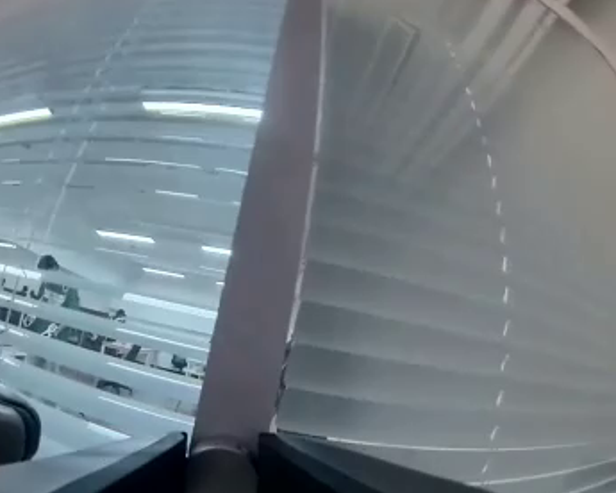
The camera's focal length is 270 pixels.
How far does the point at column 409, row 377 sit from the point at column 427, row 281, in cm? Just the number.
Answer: 5.9
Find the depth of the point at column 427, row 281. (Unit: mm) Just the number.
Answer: 173
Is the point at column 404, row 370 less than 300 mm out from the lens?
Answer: yes
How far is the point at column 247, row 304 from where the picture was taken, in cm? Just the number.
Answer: 10.9
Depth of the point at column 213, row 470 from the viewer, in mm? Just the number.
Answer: 76
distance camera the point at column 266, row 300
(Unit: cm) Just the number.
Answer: 11.1
